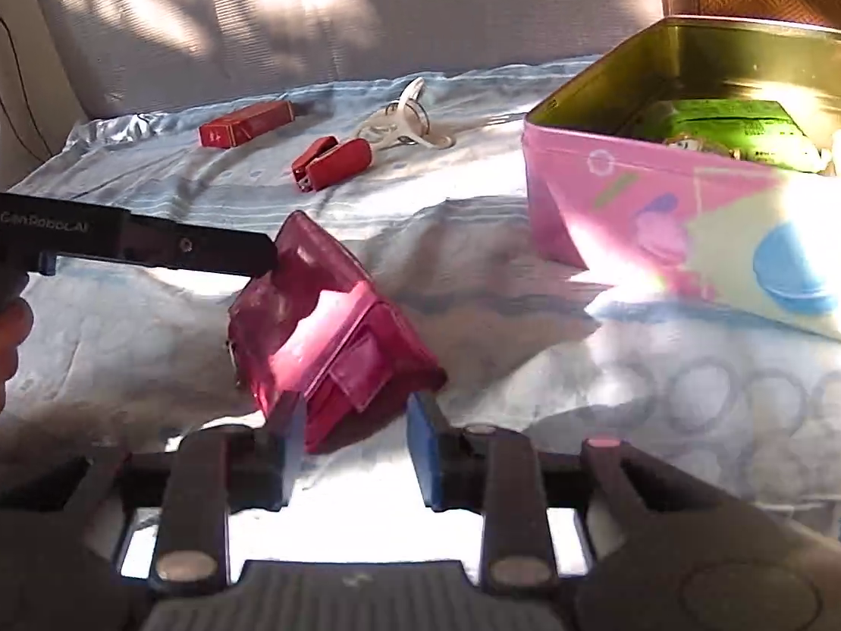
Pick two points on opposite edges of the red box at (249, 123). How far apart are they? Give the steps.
Real span: about 10.5 cm
Edges: (200, 142), (292, 107)
Span in pixels = sqrt((292 - 200)^2 + (142 - 107)^2) = 98 px
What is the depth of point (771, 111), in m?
0.294
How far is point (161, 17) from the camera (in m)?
0.631
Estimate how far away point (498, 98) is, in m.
0.498
